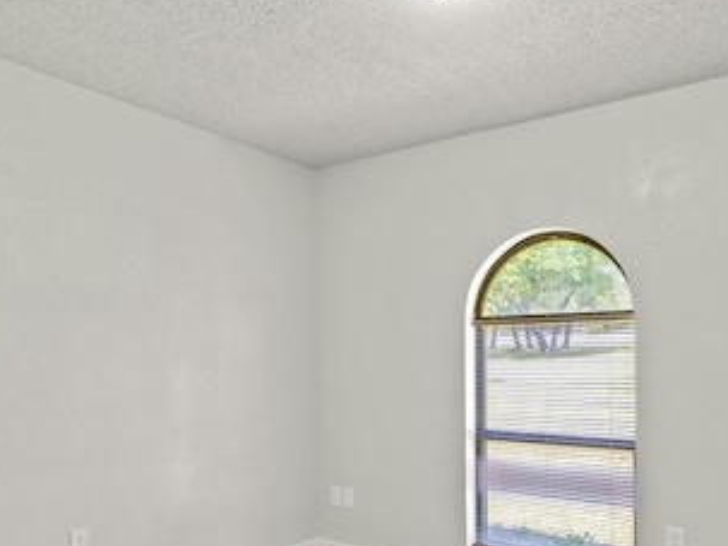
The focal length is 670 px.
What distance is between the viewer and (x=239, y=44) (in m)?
2.82

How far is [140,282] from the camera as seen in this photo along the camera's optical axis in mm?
3403

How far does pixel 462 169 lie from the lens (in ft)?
12.5

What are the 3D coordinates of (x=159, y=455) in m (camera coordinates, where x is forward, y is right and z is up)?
(3.36, -1.03, -0.94)

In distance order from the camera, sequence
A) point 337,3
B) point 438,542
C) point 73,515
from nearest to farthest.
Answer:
1. point 337,3
2. point 73,515
3. point 438,542

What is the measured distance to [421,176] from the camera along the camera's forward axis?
396cm

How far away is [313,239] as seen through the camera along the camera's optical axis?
14.5ft

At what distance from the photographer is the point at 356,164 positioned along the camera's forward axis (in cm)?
428

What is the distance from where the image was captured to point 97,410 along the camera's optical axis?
3.13 m

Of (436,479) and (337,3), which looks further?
(436,479)

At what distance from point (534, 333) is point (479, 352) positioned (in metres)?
0.35

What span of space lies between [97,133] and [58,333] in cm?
95

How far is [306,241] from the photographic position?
14.4 feet

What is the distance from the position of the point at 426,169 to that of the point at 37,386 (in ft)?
7.57

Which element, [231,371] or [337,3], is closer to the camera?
[337,3]

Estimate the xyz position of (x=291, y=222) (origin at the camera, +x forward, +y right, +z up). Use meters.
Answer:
(4.30, -0.44, 0.29)

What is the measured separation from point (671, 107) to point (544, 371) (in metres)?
1.40

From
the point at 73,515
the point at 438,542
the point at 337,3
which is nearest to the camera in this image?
the point at 337,3

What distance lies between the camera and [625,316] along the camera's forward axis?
326 cm

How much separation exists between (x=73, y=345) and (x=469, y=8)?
2186 millimetres

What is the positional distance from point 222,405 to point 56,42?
1.90 m

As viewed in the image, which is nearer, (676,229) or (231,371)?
(676,229)

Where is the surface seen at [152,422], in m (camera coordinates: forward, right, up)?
(3.36, -1.06, -0.76)
